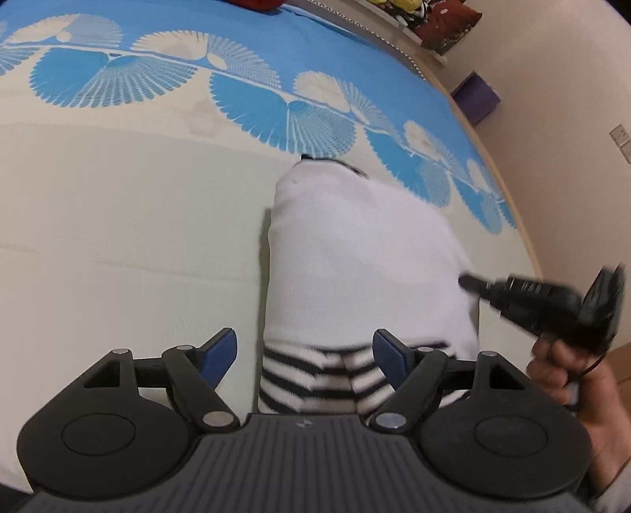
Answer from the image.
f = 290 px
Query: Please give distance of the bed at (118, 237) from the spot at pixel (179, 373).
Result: 168 millimeters.
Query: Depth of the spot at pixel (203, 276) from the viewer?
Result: 222 millimeters.
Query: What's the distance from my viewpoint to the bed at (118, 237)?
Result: 193 millimeters.
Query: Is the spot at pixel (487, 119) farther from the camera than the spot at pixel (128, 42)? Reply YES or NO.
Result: YES.
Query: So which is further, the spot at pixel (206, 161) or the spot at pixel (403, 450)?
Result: The spot at pixel (206, 161).
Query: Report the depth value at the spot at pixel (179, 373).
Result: 77 millimeters.
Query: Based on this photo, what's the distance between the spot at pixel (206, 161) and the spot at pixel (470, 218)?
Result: 544 millimeters.
